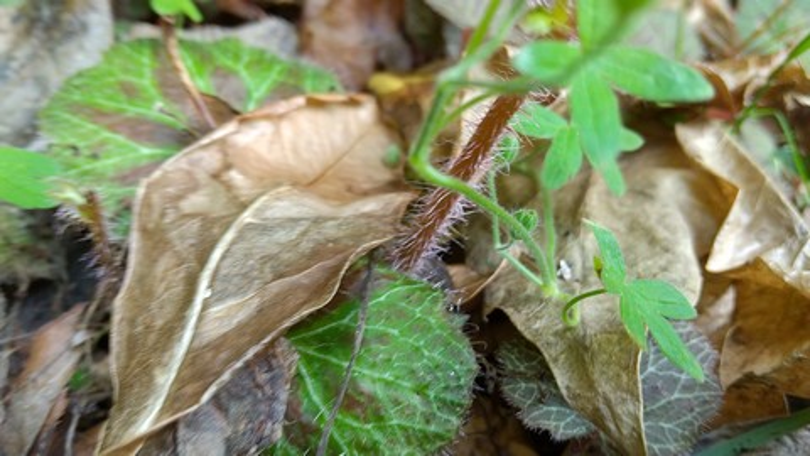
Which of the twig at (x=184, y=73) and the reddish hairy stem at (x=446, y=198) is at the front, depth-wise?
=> the reddish hairy stem
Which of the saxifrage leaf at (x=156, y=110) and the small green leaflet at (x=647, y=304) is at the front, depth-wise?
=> the small green leaflet
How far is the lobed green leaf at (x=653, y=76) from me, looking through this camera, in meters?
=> 0.142 m
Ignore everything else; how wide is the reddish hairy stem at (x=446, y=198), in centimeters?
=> 0.5 cm
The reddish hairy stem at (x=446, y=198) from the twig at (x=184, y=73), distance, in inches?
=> 2.3 in
